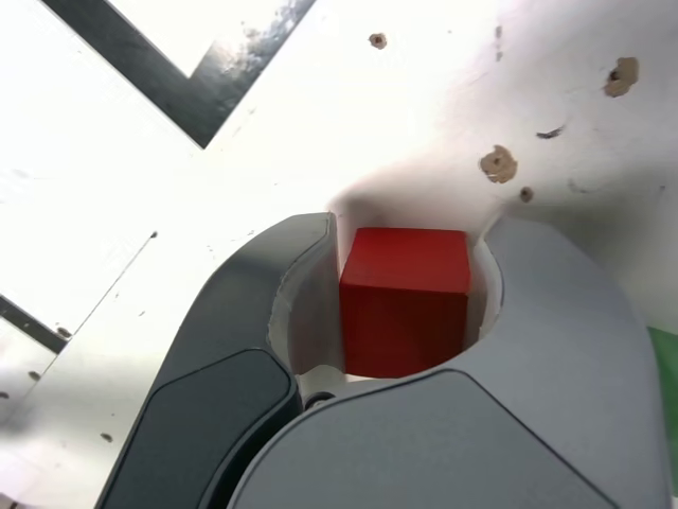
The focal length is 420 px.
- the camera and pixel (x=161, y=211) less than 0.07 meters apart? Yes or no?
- No.
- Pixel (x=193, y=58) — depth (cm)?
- ~14.2 centimeters.
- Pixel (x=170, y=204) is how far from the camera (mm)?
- ~177 millimeters.
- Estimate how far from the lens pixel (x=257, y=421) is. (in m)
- ~0.063 meters.
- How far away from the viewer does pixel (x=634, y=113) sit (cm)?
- ~12.1 centimeters.
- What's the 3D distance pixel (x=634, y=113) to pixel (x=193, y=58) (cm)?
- ~14.2 centimeters.
